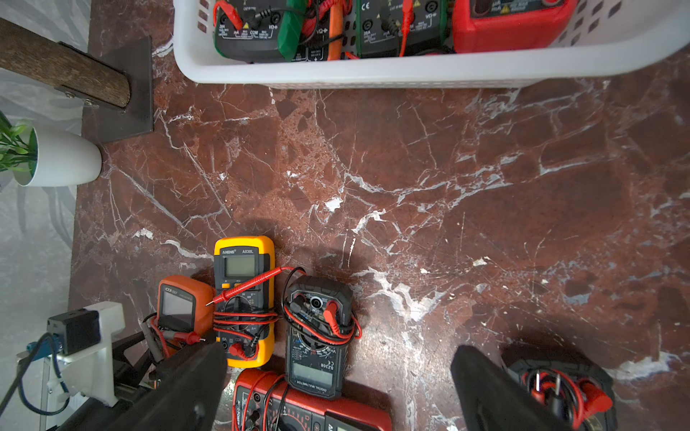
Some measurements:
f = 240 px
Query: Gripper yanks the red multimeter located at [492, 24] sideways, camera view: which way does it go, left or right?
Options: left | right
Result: left
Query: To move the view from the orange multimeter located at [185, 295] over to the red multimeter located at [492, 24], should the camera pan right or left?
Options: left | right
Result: right
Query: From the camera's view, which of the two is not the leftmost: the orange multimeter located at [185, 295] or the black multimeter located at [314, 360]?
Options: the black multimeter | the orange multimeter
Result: the black multimeter
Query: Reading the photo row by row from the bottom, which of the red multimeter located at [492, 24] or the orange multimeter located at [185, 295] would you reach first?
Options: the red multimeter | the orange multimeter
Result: the orange multimeter
